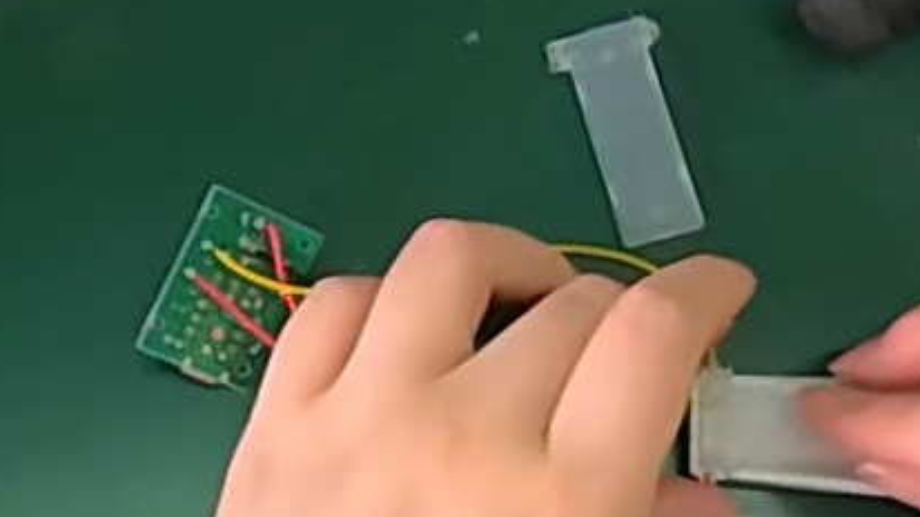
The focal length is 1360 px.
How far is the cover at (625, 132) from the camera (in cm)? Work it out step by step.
Edges: (594, 26), (660, 243)
Actual span ≈ 4.7 cm
Span in the image = √((660 - 594)² + (243 - 26)²) = 227 px
Depth = focal length × actual span / span in the image = 1360 × 4.7 / 227 = 28.2 cm
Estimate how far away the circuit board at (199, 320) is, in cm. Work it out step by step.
Edges: (269, 208), (187, 378)
Actual span ≈ 3.7 cm
Span in the image = √((269 - 187)² + (378 - 208)²) = 189 px
Depth = focal length × actual span / span in the image = 1360 × 3.7 / 189 = 26.6 cm
